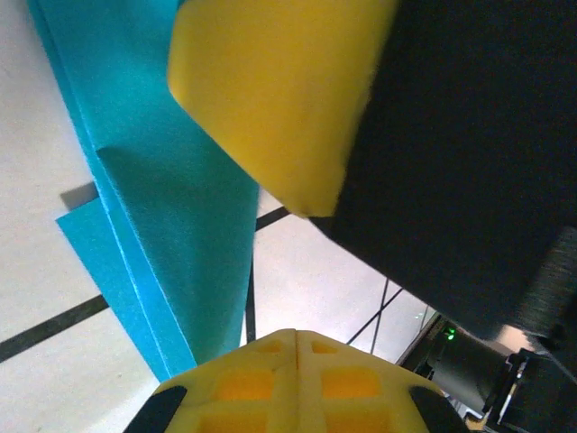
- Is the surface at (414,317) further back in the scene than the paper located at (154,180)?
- Yes
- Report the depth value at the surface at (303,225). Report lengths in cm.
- The camera is 11.4 centimetres from the surface at (303,225).
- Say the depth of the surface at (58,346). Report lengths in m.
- Its depth is about 0.067 metres.
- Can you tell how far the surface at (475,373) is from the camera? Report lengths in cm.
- It's roughly 32.4 centimetres from the lens.
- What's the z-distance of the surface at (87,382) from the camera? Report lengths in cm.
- The camera is 7.5 centimetres from the surface at (87,382).
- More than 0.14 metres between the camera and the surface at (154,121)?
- No
